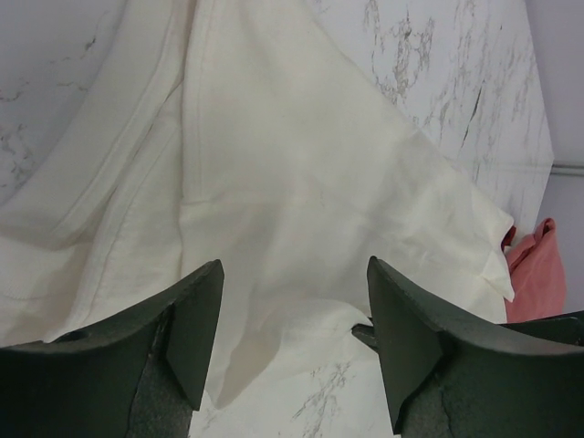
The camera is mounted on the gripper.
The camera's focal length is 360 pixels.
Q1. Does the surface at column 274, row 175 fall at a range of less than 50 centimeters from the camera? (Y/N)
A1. Y

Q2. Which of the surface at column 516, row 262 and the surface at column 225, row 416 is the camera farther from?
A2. the surface at column 516, row 262

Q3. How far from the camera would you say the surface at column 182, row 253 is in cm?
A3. 19.0 centimeters

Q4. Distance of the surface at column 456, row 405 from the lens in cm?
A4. 6.6 centimeters

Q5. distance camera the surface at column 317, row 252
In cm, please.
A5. 26.3 centimeters

